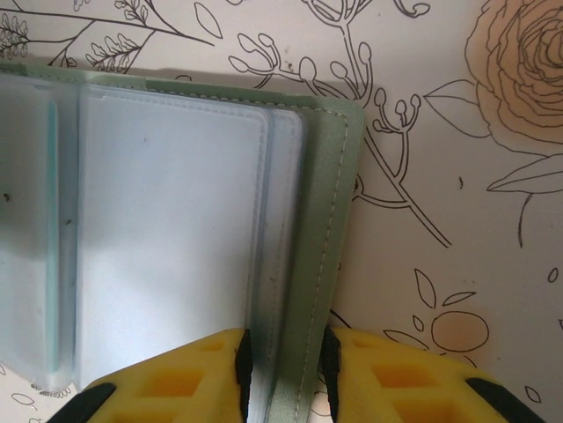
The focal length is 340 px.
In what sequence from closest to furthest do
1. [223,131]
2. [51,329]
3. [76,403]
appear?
1. [76,403]
2. [223,131]
3. [51,329]

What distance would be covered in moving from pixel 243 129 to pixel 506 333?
7.8cm

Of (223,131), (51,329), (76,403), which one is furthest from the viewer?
(51,329)

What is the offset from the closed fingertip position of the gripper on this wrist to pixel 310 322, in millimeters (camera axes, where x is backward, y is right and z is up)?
(5, 5, 7)

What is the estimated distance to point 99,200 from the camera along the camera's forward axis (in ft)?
0.314

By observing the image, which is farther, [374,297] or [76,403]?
[374,297]

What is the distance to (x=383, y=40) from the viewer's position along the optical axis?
0.077 metres

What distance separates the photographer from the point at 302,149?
0.077 m

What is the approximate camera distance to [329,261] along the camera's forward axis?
8.4cm

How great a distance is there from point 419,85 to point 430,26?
0.012m

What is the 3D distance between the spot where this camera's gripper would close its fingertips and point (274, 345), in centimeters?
0.5

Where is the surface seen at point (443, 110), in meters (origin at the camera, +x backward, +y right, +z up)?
(-0.076, 0.035, 0.022)

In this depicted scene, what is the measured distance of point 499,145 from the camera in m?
0.074

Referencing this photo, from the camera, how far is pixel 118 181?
9.2cm

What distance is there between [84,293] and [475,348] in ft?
0.362

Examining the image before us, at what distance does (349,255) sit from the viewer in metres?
0.087

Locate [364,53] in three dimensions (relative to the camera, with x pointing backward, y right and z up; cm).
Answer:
(-7.8, 1.8, 3.6)

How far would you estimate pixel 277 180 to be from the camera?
7.9 centimetres

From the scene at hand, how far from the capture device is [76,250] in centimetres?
10.4

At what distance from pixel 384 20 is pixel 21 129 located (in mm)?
103

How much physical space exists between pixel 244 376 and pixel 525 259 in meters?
0.070

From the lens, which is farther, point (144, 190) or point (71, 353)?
point (71, 353)

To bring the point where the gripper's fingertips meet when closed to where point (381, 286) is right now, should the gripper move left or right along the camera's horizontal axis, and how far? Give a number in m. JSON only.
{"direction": "right", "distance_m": 0.023}

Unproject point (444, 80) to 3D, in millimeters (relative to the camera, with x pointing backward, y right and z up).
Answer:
(-75, 35, 29)

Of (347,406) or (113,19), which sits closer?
(347,406)

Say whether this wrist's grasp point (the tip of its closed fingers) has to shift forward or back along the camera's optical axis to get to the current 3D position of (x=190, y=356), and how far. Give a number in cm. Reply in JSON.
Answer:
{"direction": "back", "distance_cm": 2.1}

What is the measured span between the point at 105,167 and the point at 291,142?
0.174 feet
